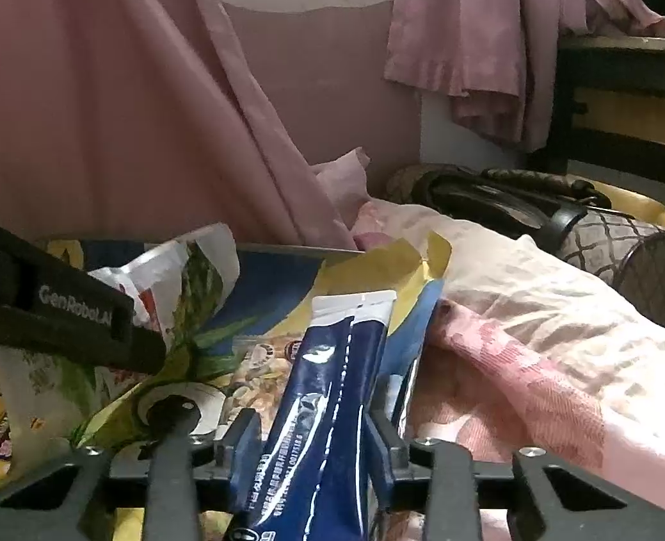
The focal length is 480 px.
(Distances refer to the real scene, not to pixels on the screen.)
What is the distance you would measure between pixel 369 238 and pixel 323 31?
32.4cm

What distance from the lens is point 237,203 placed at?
34.7 centimetres

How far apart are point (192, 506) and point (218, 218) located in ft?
1.036

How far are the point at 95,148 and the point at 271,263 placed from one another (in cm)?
19.8

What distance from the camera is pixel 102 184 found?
38.5 cm

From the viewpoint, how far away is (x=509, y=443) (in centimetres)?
19.8

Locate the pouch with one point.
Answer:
(180, 301)

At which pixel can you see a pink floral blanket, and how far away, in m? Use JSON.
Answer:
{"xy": [596, 365], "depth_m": 0.196}

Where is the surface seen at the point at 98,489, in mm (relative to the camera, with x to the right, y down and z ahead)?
(-41, 38, 71)

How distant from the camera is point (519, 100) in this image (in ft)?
1.848

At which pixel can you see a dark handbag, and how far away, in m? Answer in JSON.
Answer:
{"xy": [500, 199], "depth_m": 0.421}

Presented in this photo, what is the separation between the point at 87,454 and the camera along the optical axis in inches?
3.22

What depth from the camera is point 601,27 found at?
50.6 cm

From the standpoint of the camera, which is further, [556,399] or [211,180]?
[211,180]

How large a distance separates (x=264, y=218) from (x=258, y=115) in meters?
0.074

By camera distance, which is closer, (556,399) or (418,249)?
(556,399)

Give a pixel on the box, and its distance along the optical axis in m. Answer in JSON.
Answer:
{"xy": [283, 275], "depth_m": 0.331}

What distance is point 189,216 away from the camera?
1.230 ft

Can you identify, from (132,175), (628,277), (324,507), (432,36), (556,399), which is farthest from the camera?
(432,36)

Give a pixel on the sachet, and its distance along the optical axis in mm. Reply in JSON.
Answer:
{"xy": [334, 391], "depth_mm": 145}

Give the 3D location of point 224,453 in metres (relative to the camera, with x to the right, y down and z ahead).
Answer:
(-0.024, 0.040, 0.098)

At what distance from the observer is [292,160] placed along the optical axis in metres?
0.336
